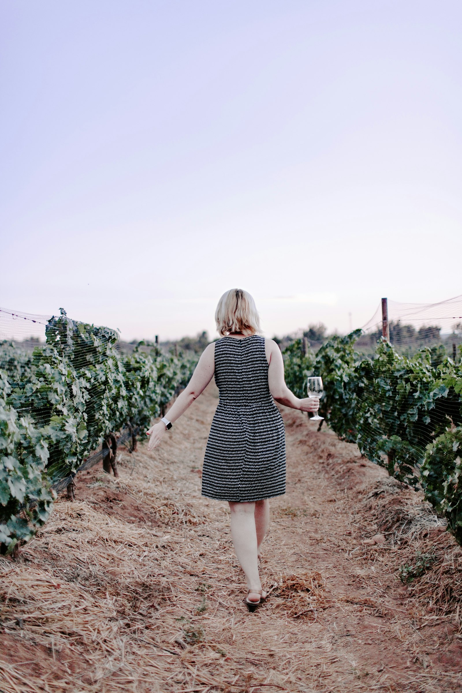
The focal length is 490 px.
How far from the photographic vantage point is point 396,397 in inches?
184

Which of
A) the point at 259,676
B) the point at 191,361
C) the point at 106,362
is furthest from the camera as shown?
the point at 191,361

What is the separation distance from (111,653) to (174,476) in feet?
14.4

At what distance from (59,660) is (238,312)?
1.85m

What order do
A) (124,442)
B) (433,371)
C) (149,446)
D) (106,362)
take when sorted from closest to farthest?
1. (149,446)
2. (433,371)
3. (106,362)
4. (124,442)

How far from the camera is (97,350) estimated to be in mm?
5309

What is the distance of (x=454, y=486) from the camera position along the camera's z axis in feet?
8.67

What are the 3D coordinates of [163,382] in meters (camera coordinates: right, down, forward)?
(-1.33, 0.70, 9.72)

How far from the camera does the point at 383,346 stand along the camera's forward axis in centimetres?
545

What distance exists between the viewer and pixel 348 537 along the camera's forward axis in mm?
4074

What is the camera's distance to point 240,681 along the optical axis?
2113 millimetres

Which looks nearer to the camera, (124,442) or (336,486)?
(336,486)

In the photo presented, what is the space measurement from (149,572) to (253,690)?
1336 millimetres

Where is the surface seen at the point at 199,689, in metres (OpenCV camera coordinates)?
(-0.13, 1.43, 2.05)

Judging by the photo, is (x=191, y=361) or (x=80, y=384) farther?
(x=191, y=361)

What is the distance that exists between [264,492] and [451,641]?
112cm

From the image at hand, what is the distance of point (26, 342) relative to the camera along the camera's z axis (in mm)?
5805

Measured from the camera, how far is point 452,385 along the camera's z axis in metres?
3.22

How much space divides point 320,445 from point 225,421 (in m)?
5.43

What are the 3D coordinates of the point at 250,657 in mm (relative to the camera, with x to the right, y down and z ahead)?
(91, 1456, 2309)

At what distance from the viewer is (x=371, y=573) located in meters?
3.32

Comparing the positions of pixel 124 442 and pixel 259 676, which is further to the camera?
pixel 124 442

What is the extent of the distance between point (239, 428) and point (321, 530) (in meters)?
2.06
